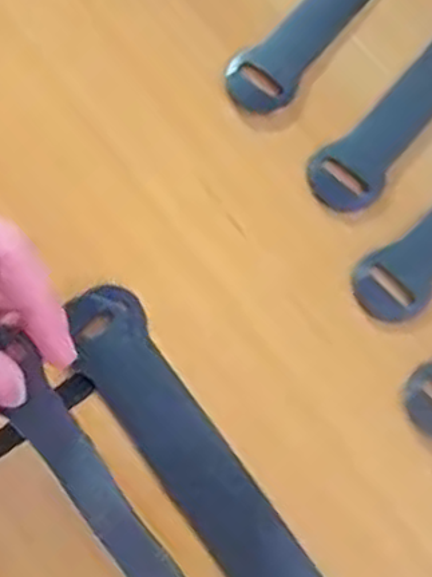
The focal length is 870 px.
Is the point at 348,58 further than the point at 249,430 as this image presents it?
Yes

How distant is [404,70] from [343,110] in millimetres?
32

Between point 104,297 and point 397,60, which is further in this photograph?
point 397,60

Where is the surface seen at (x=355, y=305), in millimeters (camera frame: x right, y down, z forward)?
(50, 6, 320)

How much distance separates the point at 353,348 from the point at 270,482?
0.056 m

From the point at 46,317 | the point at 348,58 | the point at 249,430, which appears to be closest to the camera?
the point at 46,317

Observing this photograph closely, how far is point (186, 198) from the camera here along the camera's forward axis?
0.330m

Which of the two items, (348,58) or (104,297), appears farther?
(348,58)

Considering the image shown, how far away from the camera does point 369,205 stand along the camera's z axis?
1.088ft

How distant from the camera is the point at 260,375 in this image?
0.311 meters

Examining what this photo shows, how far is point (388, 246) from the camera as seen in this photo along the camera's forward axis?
1.075 feet

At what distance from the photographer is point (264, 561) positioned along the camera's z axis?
0.976 feet

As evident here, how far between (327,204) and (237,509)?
0.117 metres

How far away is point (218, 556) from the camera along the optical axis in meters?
0.301

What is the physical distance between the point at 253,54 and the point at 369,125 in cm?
5.3

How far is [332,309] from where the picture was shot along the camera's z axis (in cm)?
32.0

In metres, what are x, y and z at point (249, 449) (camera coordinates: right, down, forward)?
(0.011, 0.056, 0.303)

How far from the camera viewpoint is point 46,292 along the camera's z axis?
0.252 metres

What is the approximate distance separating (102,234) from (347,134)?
0.333ft

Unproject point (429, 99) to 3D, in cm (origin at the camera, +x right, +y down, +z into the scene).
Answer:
(8.3, -7.3, 34.7)

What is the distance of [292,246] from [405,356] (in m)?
0.056

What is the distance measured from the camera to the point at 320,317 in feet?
1.045

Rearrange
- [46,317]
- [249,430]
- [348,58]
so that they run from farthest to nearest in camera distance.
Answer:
[348,58] > [249,430] > [46,317]
